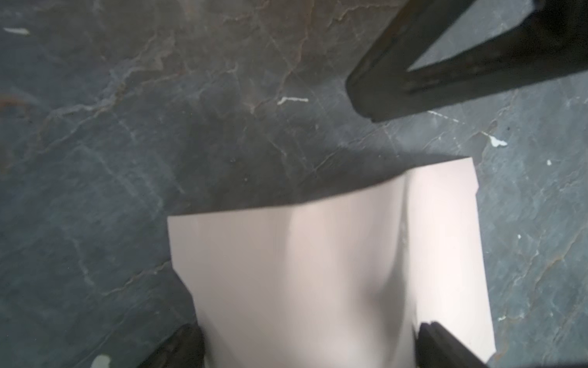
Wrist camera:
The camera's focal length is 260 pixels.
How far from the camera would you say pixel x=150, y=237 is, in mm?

93

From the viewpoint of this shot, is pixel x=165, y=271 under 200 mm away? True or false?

True

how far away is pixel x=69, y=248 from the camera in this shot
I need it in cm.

8.6

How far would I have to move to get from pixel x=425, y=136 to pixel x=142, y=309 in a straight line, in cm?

14.0

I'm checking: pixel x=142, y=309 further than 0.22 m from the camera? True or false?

False

